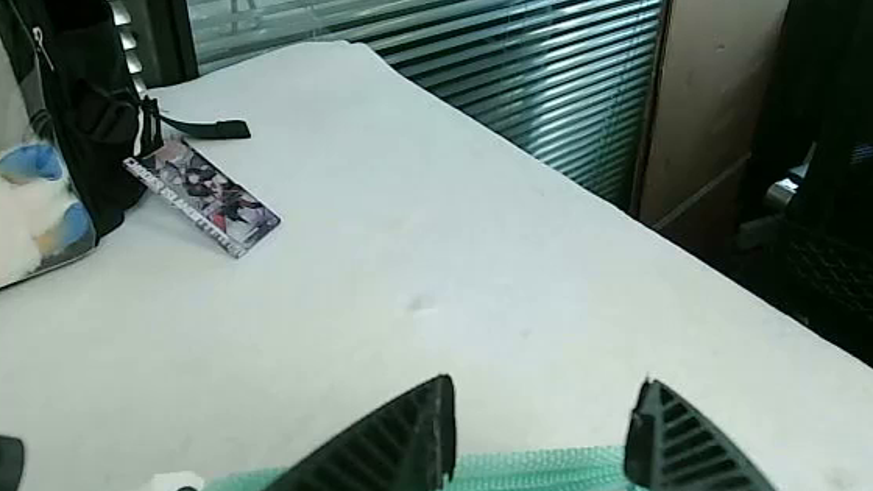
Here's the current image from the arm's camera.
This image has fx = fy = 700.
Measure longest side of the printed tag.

9.1 cm

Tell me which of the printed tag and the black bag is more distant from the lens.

the printed tag

